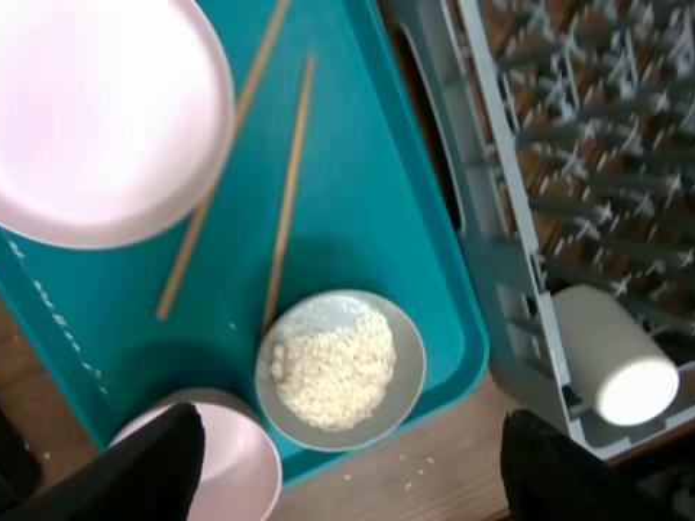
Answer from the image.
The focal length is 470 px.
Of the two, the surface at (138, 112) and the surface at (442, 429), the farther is the surface at (442, 429).
